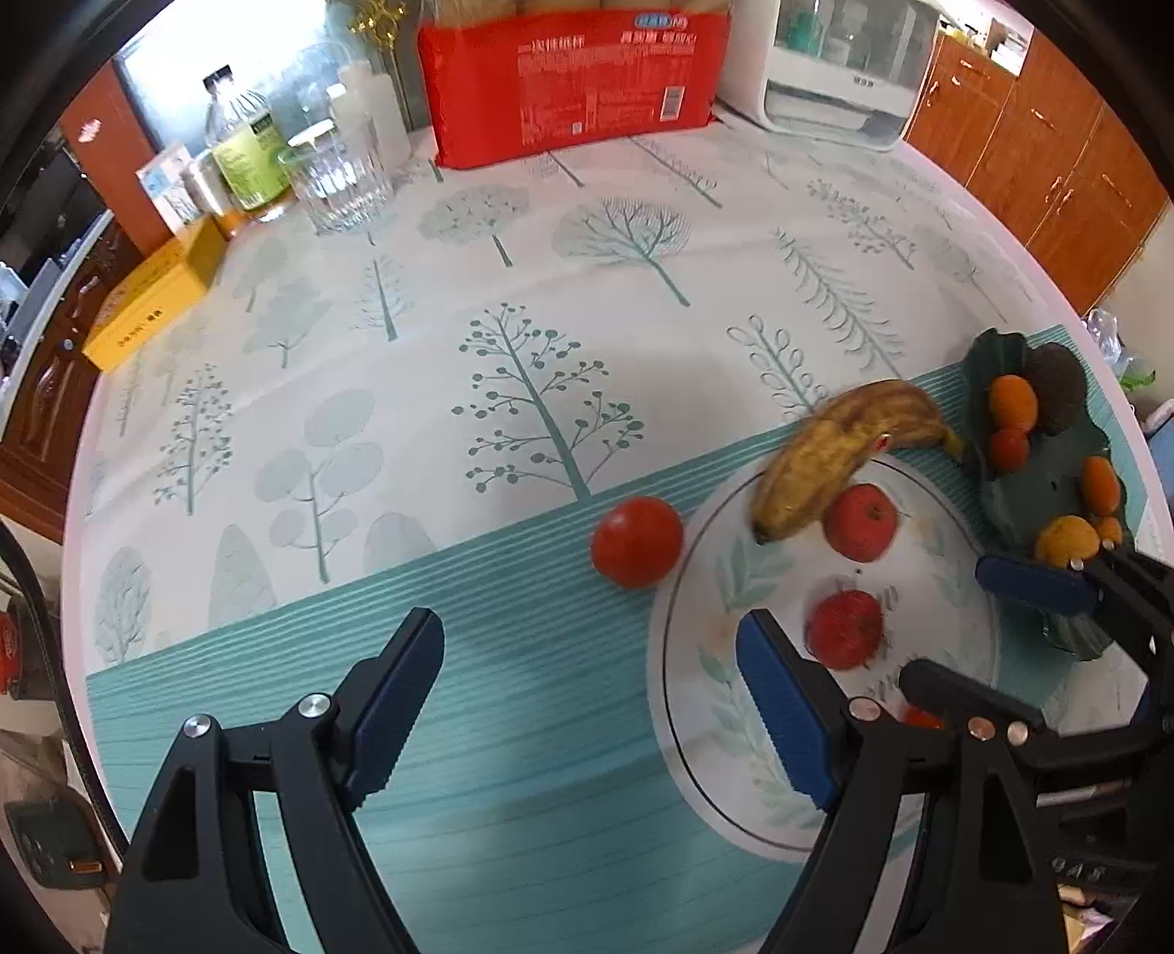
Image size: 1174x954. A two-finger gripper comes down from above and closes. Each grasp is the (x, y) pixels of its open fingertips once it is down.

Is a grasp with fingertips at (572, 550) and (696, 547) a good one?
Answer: Yes

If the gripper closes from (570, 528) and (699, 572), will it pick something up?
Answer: Yes

